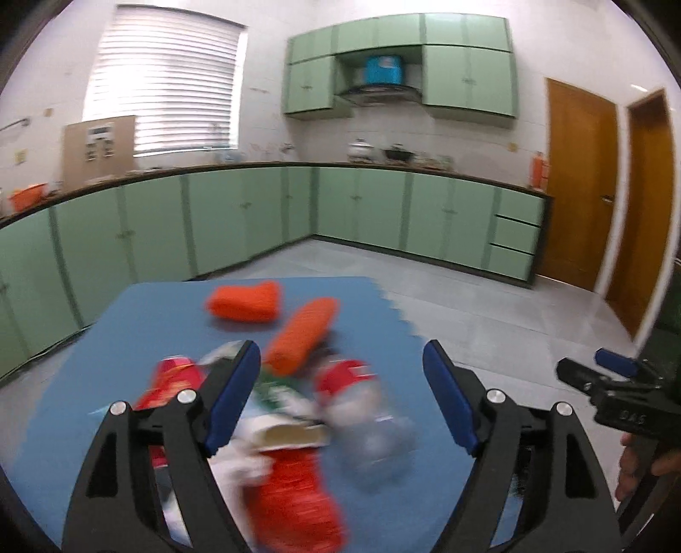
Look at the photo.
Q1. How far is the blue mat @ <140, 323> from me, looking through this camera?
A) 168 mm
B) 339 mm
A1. B) 339 mm

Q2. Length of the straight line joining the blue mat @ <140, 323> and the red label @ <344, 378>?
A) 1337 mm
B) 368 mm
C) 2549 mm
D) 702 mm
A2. B) 368 mm

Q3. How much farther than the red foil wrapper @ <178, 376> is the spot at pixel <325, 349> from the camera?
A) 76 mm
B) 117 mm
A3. B) 117 mm

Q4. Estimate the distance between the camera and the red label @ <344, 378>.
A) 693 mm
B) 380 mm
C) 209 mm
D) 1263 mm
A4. C) 209 mm

